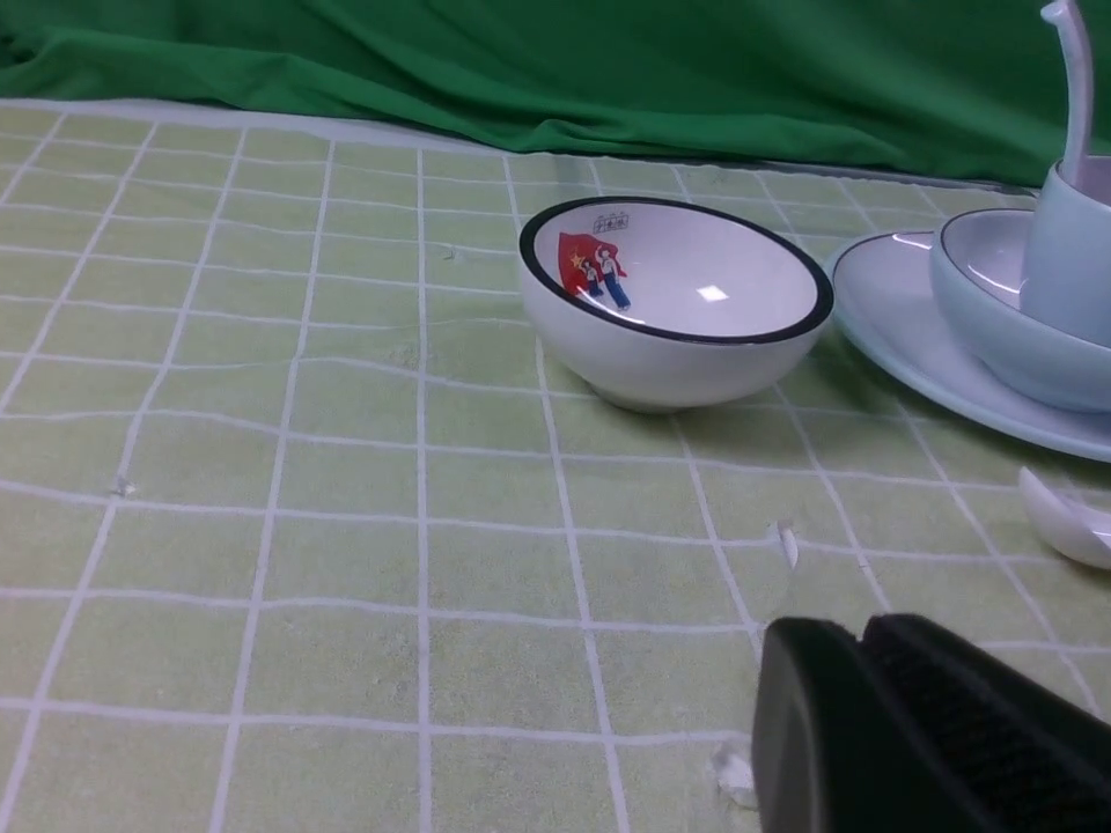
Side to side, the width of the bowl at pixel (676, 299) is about 0.107 m.
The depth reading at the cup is 0.381 m.
